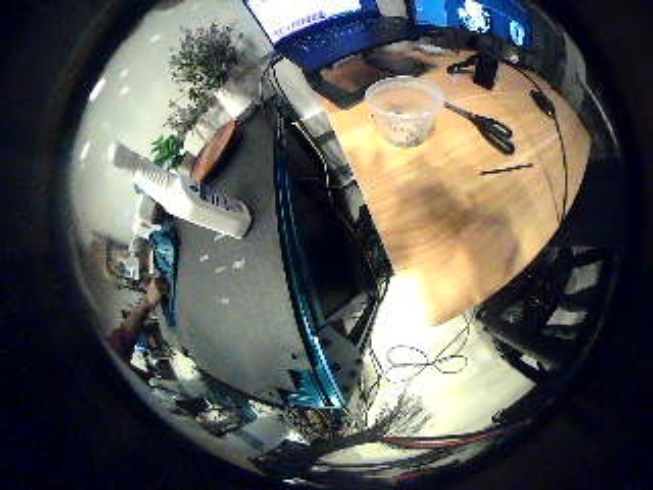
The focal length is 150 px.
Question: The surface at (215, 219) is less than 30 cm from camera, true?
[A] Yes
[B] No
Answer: A

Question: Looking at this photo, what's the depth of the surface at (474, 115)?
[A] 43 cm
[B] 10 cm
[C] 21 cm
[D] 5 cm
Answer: C

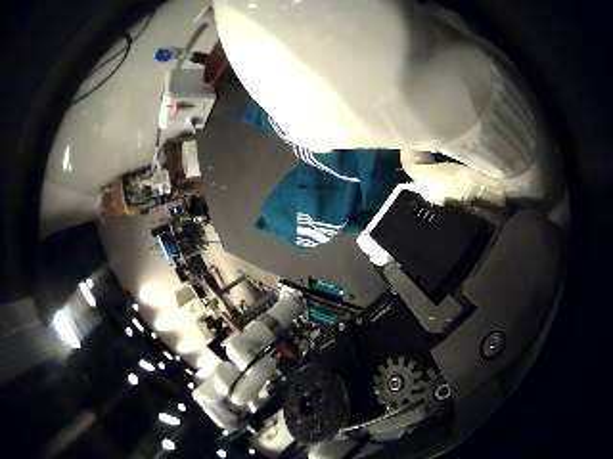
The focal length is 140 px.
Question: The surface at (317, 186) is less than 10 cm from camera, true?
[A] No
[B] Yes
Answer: A

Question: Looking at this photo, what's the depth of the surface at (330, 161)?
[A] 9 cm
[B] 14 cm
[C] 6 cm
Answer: B

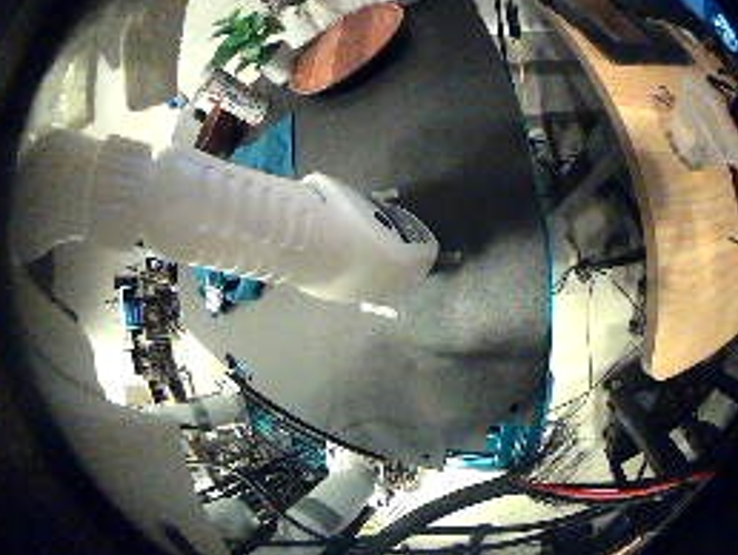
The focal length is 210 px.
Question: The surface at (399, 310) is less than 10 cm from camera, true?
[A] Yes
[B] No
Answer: B

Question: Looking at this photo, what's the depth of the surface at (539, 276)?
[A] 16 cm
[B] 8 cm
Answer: A

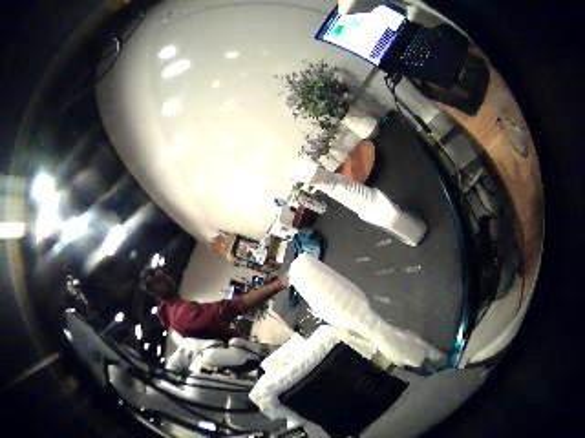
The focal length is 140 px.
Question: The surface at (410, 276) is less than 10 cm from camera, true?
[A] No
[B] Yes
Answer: A

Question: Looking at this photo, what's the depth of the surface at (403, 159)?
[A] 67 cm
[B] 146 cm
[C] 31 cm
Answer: C

